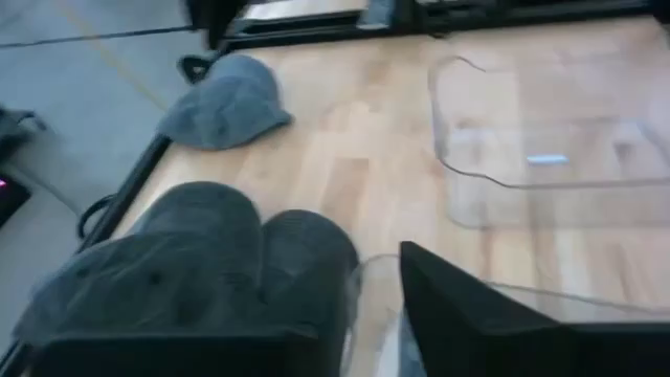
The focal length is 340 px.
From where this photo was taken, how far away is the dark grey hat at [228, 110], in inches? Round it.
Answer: 20 inches
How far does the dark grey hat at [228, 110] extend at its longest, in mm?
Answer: 203 millimetres
